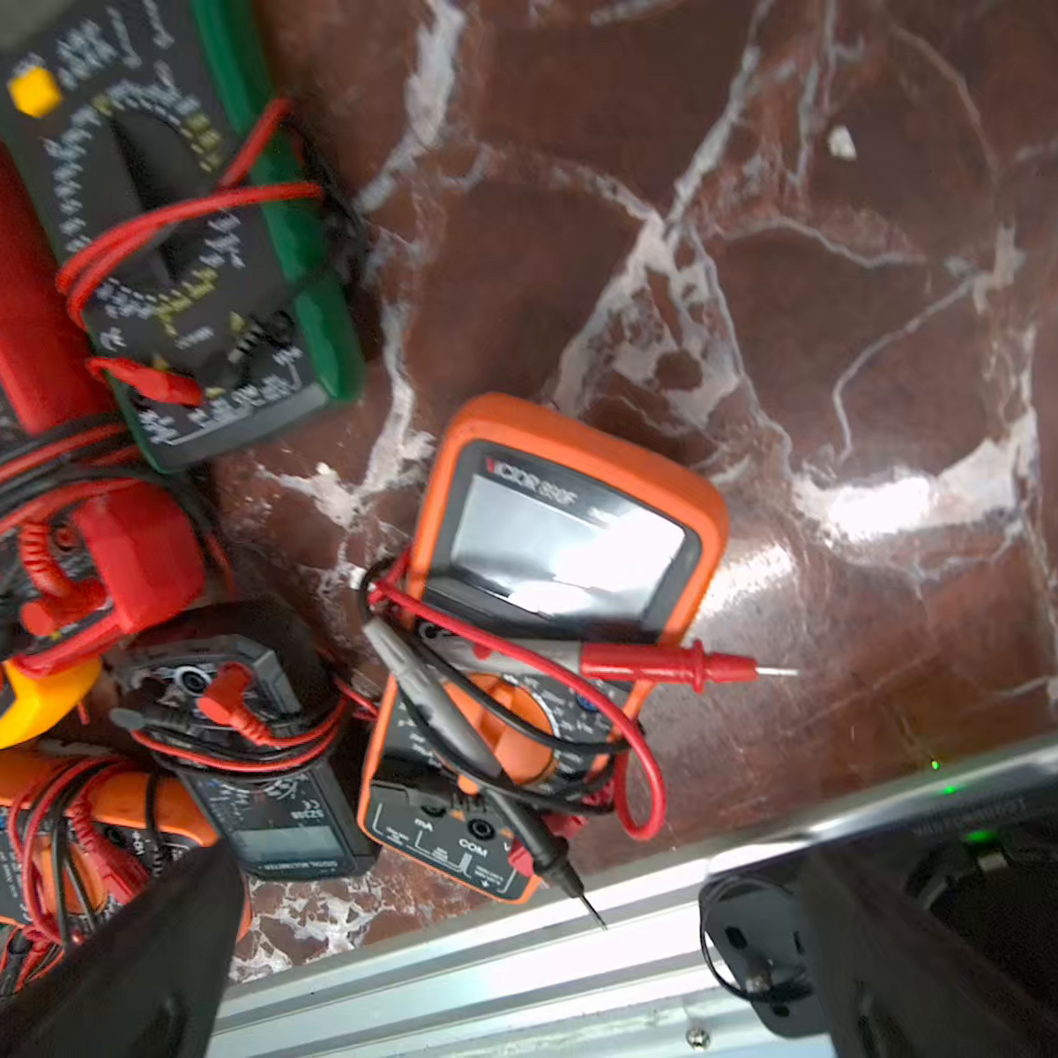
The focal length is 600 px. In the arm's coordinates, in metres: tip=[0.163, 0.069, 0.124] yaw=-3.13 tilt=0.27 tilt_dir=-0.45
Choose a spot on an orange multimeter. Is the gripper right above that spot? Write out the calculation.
Orange multimeter: pixel (548, 623)
Spot straight below the gripper: (587, 620)
Offset right in the picture: about -0.011 m
Offset up in the picture: about -0.002 m
Picture right, in the arm's axes = (cos(yaw), sin(yaw)) = (cos(-3.13), sin(-3.13)) = (-1.000, -0.012)
Picture up, in the arm's axes = (-sin(yaw), cos(yaw)) = (0.012, -1.000)
Move = offset right * picture right + offset up * picture up = -0.011 * (-1.000, -0.012) + (-0.002) * (0.012, -1.000) = (0.011, 0.002) m
Goal = tip + move = (0.163, 0.069) + (0.011, 0.002) = (0.174, 0.071) m
Distance to move = sqrt(0.011^2 + 0.002^2) = 0.011 m
Lined up (within 0.02 m)? 0.011 < 0.02, so yes
